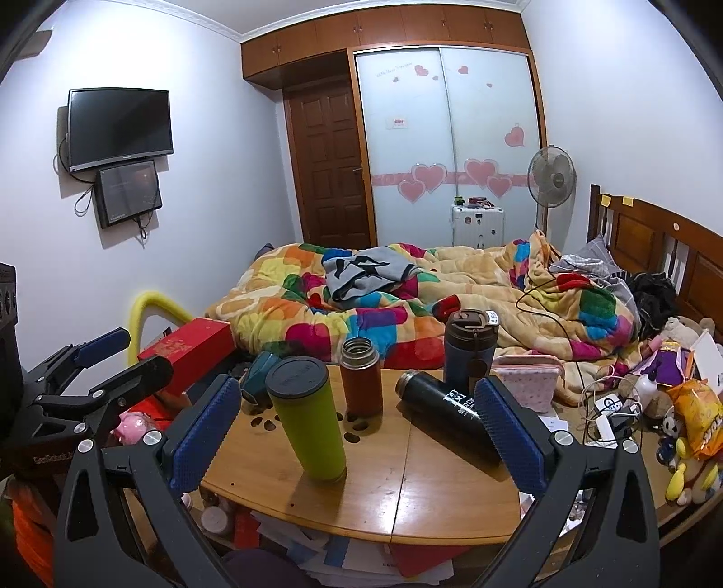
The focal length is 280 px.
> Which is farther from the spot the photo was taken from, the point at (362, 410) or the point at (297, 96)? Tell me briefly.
That's the point at (297, 96).
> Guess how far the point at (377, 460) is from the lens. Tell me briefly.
Close to 34.7 cm.
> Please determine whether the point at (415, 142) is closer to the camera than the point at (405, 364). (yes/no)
no
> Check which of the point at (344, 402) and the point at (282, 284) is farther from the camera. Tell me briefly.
The point at (282, 284) lies farther out.
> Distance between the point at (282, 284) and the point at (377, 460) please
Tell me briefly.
My estimate is 94.4 cm.
